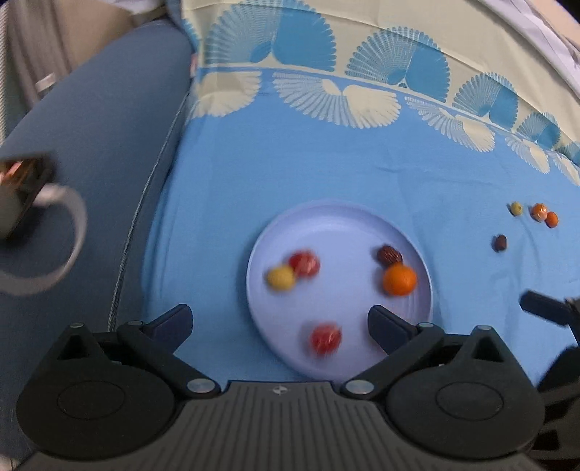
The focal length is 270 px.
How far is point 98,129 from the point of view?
20.3 centimetres

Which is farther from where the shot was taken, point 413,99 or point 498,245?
point 413,99

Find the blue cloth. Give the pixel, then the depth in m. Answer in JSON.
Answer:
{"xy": [326, 174], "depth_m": 0.377}

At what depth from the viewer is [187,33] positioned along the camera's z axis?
1.270 ft

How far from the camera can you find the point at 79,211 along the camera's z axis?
0.129 meters

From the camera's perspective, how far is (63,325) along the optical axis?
0.446 ft

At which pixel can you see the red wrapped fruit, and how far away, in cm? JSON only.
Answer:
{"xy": [325, 339], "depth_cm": 22.9}

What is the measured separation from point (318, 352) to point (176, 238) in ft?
0.643

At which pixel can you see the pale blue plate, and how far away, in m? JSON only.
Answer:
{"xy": [341, 236], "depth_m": 0.308}

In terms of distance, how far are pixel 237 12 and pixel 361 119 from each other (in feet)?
1.061

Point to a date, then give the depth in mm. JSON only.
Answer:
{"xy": [500, 243], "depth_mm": 322}

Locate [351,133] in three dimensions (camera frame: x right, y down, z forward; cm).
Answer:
(12.0, -19.0, 43.4)

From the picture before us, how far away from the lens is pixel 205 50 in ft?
1.368

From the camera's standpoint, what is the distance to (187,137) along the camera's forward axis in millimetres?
388

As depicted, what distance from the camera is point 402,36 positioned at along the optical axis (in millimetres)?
414

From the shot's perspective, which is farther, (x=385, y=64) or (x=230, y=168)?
(x=385, y=64)

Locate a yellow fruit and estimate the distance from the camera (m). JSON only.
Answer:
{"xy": [280, 277], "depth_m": 0.261}

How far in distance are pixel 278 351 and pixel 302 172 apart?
25.1 centimetres

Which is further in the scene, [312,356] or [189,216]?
[189,216]

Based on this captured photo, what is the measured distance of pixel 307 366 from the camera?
0.221 meters

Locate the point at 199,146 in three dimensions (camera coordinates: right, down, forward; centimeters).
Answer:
(-12.7, -14.6, 38.1)

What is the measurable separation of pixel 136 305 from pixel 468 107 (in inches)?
32.41
